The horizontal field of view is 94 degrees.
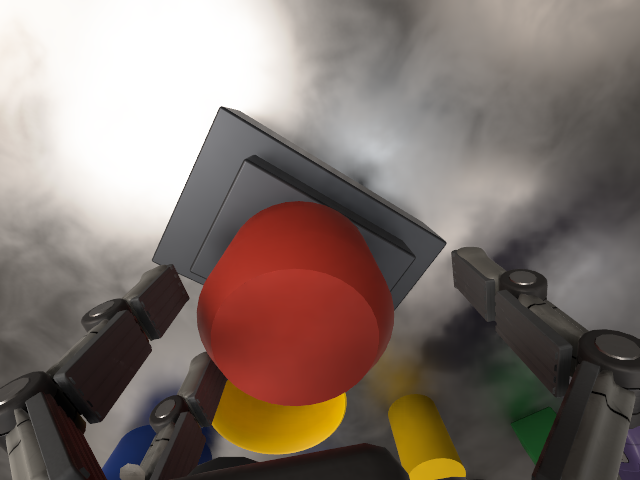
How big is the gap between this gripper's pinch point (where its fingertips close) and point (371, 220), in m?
0.08

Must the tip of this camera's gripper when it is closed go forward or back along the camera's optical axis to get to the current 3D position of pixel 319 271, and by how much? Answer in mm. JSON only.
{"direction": "back", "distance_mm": 37}

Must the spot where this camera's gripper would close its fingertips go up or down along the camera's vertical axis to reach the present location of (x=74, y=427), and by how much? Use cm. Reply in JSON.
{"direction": "down", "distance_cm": 2.0}

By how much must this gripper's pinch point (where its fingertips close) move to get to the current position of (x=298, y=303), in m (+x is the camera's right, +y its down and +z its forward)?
(-0.011, -0.004, -0.033)

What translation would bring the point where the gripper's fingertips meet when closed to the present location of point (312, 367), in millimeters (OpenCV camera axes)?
(-5, 27, -21)

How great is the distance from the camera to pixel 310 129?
0.23 meters

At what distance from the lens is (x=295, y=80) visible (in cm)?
22.2

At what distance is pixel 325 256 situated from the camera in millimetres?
118

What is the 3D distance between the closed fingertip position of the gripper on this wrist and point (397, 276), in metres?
0.06

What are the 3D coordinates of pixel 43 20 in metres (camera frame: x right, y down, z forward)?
(-0.187, -0.149, 0.203)

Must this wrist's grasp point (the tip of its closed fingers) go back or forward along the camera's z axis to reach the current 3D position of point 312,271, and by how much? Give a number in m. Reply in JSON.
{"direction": "back", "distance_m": 0.038}

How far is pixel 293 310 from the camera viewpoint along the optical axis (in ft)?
0.39

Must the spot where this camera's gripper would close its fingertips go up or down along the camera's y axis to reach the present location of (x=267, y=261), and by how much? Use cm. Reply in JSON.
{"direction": "up", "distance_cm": 2.1}

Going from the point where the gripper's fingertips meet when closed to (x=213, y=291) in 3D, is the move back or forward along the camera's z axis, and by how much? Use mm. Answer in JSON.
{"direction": "back", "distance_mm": 29}

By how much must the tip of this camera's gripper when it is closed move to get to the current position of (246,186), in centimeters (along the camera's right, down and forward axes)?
(-4.3, -5.9, 1.7)

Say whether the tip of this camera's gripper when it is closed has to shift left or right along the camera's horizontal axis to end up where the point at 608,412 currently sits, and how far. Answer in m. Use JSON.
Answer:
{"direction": "right", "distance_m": 0.064}

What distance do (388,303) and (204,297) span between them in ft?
0.26

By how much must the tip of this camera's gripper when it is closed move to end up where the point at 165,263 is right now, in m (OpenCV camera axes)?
(-0.113, -0.012, 0.064)

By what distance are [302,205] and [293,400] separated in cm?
9.6

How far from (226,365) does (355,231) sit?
0.293 feet
